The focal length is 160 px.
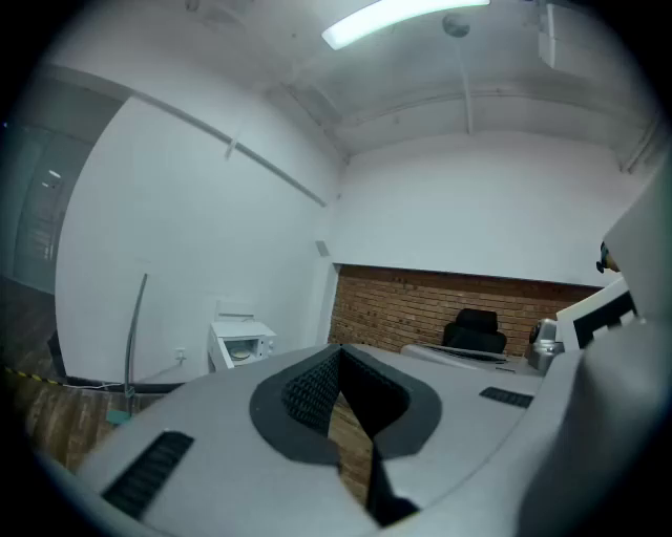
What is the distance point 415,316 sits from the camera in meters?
1.410

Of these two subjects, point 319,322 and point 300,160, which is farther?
point 319,322

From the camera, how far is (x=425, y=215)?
1383 mm

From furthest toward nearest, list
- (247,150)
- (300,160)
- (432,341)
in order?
(300,160)
(432,341)
(247,150)

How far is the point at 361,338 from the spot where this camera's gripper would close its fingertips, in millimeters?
1755

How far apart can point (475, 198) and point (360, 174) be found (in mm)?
1402

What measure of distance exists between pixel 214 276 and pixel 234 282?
0.173m

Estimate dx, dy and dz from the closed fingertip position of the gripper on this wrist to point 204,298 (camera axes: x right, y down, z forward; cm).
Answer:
(-102.6, 19.0, 87.3)

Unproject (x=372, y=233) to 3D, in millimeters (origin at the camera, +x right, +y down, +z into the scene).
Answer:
(366, -360, 1683)

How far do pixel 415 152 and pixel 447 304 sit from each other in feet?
5.702

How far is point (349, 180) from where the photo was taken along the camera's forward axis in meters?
2.038

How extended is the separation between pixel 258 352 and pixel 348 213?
174.9 cm

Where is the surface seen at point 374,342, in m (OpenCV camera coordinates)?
(0.384, 0.818, 1.585)

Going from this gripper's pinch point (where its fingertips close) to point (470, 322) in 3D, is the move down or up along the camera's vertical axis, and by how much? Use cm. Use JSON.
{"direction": "down", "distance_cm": 40.1}

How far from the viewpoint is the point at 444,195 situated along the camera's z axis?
51.02 inches

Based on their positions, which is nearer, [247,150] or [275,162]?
[247,150]

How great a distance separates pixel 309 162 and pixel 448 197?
152.1 centimetres

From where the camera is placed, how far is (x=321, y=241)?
1829 millimetres

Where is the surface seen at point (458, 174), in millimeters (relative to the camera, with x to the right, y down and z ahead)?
(1196, -920, 1233)

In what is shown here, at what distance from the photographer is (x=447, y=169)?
1300mm

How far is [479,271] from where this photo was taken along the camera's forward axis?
3.437 ft

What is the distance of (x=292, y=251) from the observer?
64.28 inches

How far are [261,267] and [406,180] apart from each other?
1752mm

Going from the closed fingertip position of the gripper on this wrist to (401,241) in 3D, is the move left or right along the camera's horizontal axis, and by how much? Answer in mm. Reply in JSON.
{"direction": "right", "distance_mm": 609}

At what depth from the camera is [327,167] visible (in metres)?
1.829

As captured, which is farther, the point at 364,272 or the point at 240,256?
the point at 364,272

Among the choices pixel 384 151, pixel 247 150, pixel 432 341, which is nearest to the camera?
pixel 247 150
